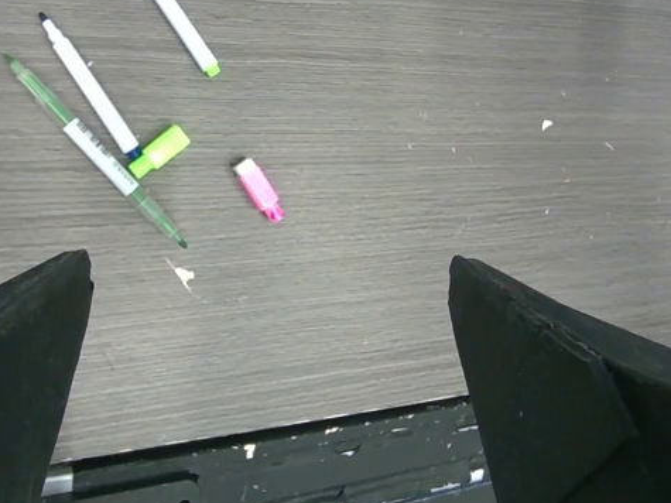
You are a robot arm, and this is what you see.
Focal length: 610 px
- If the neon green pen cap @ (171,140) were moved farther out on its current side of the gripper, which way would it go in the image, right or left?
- Left
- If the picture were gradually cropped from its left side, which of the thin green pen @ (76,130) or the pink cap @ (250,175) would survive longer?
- The pink cap
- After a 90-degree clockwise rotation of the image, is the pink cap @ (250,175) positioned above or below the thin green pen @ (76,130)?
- Below
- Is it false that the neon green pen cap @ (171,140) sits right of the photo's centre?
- Yes
